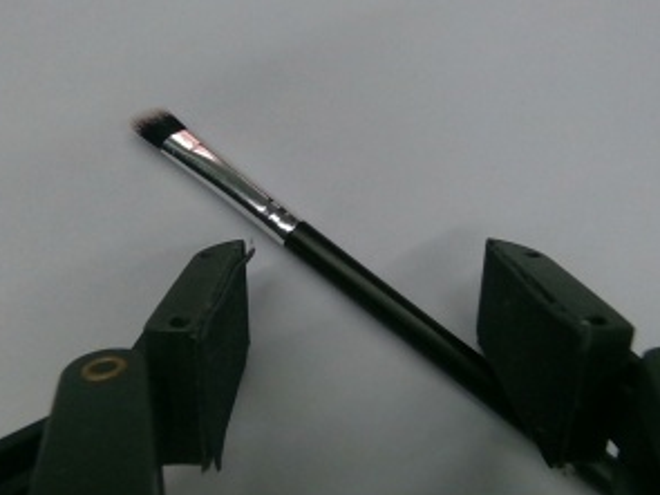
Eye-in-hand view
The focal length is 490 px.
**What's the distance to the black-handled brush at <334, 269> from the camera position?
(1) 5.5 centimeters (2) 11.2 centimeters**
(2)

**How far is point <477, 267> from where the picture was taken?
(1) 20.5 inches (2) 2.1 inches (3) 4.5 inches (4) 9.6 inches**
(3)

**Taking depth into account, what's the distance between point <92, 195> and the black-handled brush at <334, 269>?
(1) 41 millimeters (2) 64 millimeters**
(2)

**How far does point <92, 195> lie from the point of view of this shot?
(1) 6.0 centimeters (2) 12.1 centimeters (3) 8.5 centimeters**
(2)

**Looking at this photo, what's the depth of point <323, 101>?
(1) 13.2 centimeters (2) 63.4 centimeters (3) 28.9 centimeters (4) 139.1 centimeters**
(1)

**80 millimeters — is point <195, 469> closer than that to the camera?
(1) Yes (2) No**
(2)

